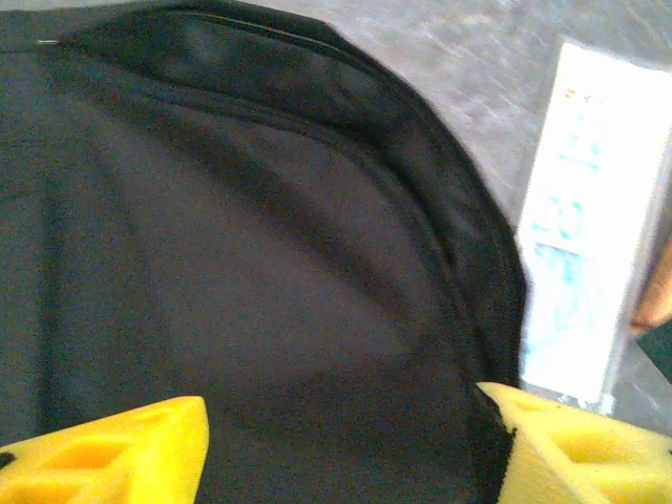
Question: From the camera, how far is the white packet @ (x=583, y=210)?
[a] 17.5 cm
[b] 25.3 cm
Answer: b

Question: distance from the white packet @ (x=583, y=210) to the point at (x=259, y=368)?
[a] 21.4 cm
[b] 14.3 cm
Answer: a

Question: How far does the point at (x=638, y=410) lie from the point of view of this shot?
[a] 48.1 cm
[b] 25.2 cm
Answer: b

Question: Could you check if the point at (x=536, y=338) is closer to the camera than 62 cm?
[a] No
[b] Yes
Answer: b

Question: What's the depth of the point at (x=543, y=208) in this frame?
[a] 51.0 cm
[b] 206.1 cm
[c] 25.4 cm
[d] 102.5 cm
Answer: c

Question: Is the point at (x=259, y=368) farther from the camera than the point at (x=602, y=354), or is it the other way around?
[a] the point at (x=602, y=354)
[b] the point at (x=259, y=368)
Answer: a

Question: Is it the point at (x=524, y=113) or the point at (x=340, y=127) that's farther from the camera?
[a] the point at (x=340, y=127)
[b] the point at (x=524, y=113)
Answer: b

